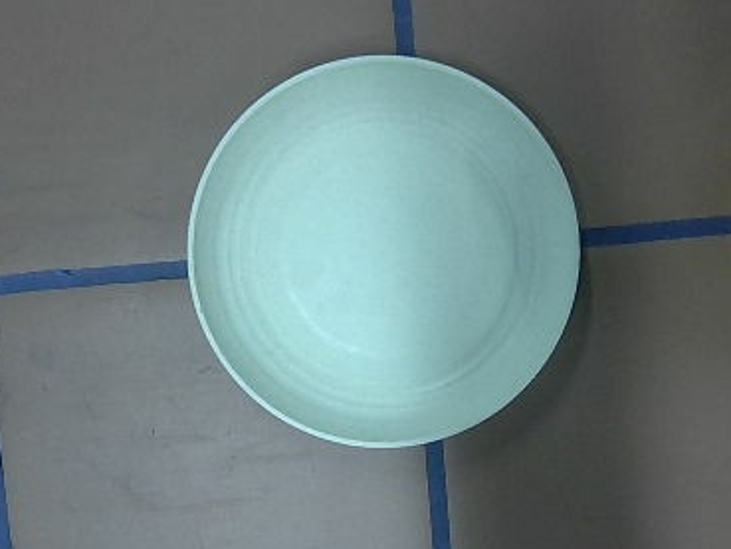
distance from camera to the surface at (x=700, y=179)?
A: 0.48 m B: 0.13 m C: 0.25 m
A
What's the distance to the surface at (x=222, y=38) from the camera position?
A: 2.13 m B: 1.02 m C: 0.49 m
C
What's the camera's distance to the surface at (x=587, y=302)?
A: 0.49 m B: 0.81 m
A
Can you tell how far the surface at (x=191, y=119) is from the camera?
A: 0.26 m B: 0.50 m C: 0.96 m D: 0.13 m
B
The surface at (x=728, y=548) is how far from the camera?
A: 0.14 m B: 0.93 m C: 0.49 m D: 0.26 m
C
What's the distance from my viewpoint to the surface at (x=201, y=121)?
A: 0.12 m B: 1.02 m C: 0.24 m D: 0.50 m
D
